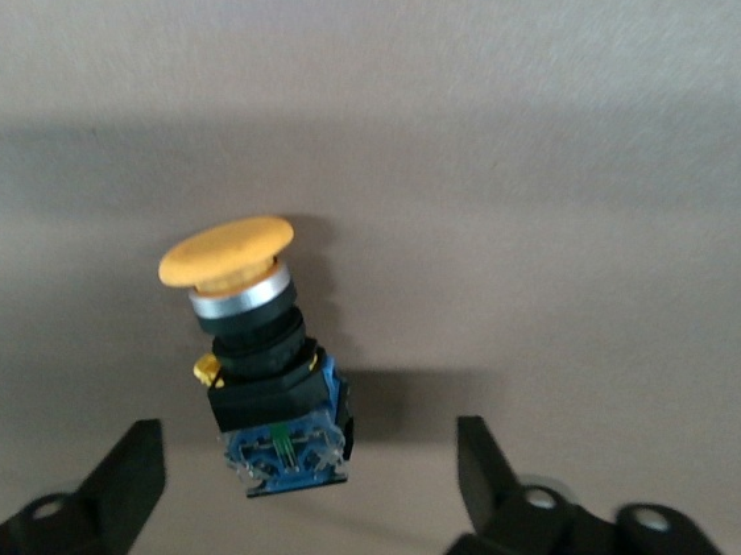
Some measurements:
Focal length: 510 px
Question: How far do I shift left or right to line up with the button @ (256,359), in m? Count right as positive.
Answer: -0.013

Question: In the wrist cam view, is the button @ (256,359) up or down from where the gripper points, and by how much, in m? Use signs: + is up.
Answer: 0.031

